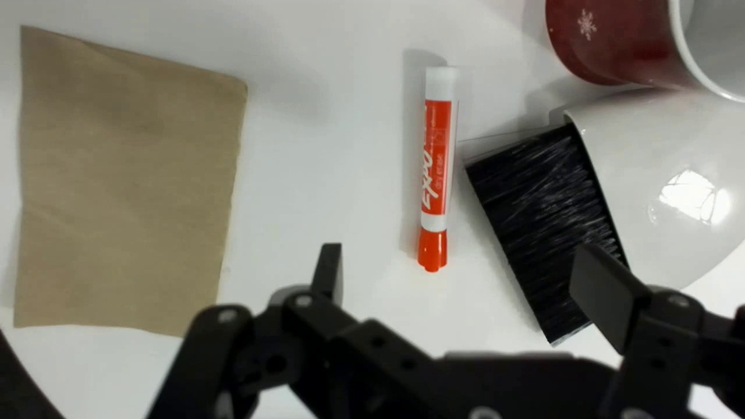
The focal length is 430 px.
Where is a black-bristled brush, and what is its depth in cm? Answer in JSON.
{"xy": [541, 227], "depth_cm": 25.0}
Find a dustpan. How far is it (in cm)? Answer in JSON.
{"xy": [657, 175], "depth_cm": 24.0}
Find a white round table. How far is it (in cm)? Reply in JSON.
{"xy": [326, 187], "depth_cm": 24.9}
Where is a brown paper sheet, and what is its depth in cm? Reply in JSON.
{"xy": [128, 187], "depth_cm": 23.5}
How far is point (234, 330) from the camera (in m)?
0.101
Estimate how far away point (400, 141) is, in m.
0.244
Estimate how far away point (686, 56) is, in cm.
15.0
